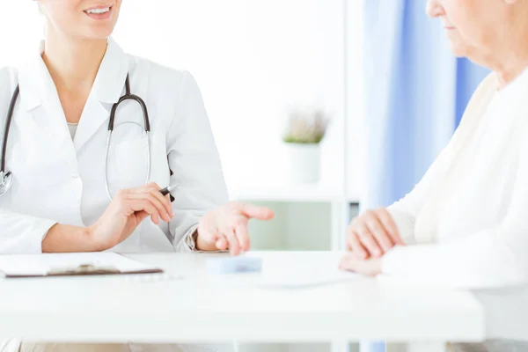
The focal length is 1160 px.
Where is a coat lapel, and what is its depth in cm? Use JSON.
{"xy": [44, 105], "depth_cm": 244.0}
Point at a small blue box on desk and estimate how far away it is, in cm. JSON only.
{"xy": [233, 265], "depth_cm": 191.9}
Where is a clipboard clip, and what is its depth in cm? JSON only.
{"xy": [83, 270], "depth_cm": 189.6}
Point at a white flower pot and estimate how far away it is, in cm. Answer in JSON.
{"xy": [303, 163], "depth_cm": 351.7}
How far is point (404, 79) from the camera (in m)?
3.26
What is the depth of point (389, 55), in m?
3.23
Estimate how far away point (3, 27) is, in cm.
371.3
